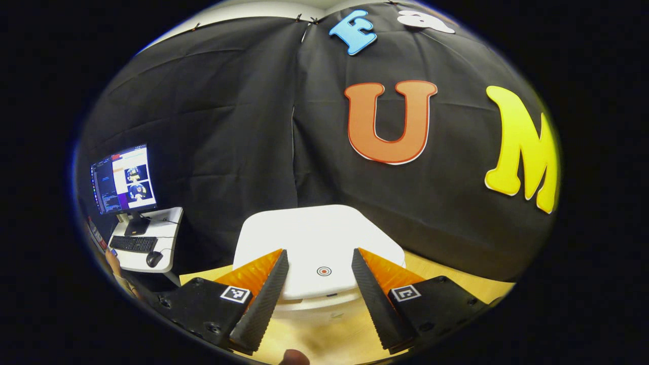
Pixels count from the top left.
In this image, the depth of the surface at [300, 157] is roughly 0.681 meters.
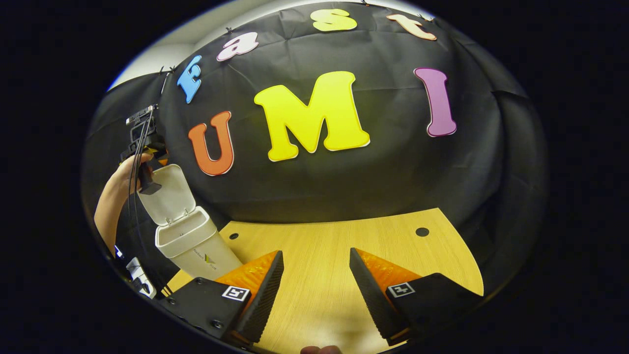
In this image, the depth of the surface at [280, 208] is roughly 0.657 meters.
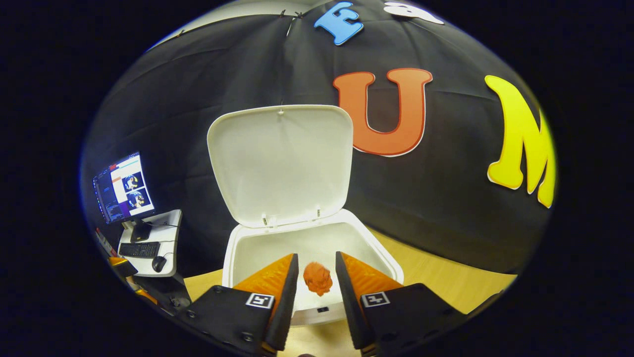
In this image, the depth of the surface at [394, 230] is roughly 0.464 meters.
